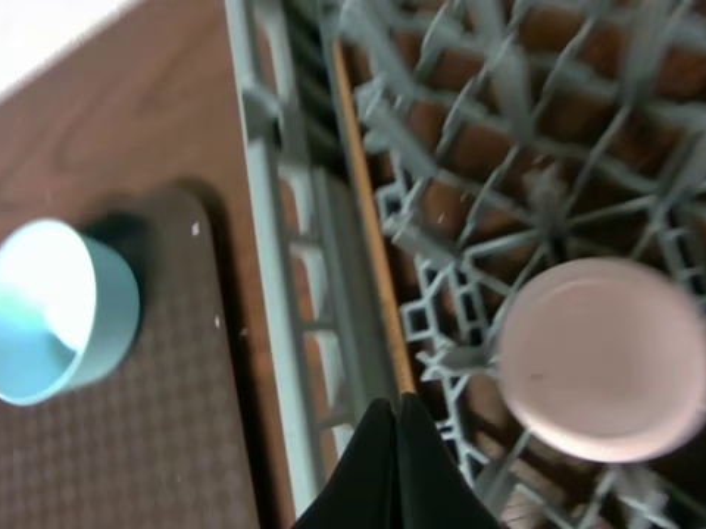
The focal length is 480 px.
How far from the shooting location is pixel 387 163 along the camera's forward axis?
0.921ft

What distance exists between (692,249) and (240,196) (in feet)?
0.878

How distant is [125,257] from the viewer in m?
0.368

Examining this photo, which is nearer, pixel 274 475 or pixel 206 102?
pixel 274 475

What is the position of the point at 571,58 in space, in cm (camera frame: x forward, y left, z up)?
(24.9, -11.8, 11.2)

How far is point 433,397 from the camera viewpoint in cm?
24.9

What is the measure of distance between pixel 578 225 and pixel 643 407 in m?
0.126

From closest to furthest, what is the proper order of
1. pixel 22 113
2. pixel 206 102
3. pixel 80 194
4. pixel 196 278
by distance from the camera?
pixel 196 278
pixel 206 102
pixel 80 194
pixel 22 113

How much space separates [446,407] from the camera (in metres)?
0.244

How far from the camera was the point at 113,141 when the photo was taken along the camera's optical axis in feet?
1.317

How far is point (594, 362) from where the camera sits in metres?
0.131

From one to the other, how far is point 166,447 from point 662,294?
30.8 cm

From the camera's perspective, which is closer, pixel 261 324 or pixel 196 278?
pixel 261 324

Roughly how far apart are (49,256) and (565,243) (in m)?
0.353

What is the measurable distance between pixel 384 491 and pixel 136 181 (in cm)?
37.3

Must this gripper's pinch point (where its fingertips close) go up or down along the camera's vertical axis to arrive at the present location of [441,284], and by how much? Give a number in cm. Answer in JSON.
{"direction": "up", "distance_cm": 2.4}

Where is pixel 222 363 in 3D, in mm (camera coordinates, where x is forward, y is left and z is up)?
(315, 83, -64)

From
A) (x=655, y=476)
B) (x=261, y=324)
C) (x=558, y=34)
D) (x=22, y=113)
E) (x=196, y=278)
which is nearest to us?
(x=655, y=476)

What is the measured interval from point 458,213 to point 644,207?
0.092 meters

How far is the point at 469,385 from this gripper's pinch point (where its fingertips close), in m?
0.164

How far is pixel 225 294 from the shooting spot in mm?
326

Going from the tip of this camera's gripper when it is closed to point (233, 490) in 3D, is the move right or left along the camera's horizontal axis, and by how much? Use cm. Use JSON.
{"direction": "left", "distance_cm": 7.9}

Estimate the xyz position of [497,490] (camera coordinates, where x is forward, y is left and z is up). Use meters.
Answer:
(0.227, -0.071, -0.110)

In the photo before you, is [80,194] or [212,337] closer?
[212,337]

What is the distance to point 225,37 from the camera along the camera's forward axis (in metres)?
0.366

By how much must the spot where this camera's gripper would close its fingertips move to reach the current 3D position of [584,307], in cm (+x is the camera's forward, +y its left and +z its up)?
(4.0, -6.1, 2.2)

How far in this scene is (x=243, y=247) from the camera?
1.071 feet
